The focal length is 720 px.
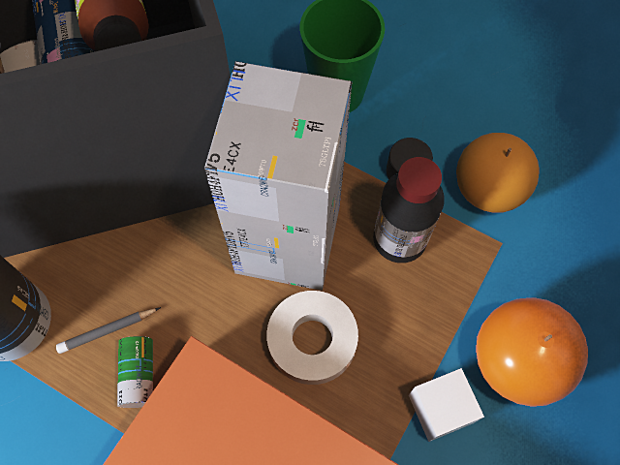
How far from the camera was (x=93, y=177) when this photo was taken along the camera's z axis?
525 mm

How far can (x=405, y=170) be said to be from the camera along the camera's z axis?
0.503 metres

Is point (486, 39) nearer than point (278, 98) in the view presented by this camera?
No

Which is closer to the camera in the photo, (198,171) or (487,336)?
(487,336)

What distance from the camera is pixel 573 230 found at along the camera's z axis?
612 mm

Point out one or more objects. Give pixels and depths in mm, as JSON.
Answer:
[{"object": "block", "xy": [445, 405], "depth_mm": 520}, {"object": "box", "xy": [279, 171], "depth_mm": 417}, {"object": "bottle", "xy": [409, 210], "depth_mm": 516}]

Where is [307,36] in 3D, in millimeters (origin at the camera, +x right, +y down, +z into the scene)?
(-2, -162, 596)

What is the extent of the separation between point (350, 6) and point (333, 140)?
0.217m

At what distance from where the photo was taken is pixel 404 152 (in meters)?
0.608

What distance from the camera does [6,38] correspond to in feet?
2.108

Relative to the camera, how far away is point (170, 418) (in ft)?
1.651

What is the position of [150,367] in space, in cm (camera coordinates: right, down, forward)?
(-12.1, 10.3, 55.0)

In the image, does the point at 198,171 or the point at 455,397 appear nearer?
the point at 455,397

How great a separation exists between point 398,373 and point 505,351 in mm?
93

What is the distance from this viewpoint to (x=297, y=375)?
546mm

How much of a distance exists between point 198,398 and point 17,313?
14.2 centimetres

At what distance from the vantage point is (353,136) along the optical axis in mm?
645

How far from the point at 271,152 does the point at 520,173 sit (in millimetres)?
238
